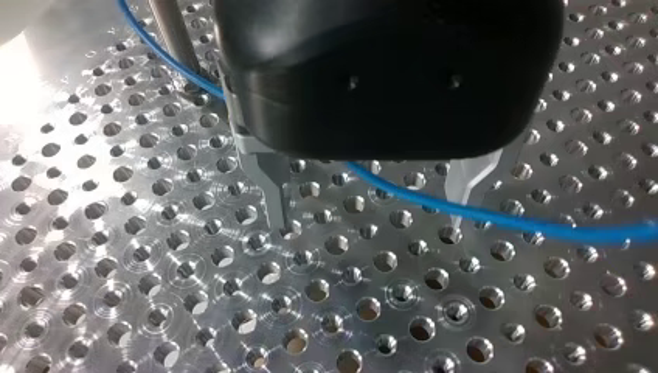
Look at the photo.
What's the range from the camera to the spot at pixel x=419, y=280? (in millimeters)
177 millimeters
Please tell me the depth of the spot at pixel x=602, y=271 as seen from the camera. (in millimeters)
176 millimeters
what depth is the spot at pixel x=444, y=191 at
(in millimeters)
196 millimeters
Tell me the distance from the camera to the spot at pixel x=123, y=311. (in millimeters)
175 millimeters
